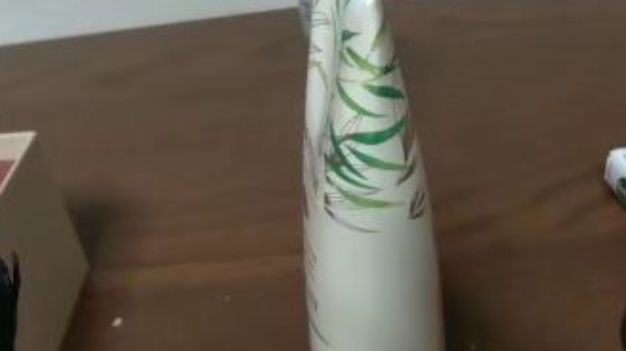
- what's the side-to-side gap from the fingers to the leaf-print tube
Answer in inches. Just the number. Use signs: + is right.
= 0.5
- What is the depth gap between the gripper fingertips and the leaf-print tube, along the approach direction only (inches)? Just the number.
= 2.8
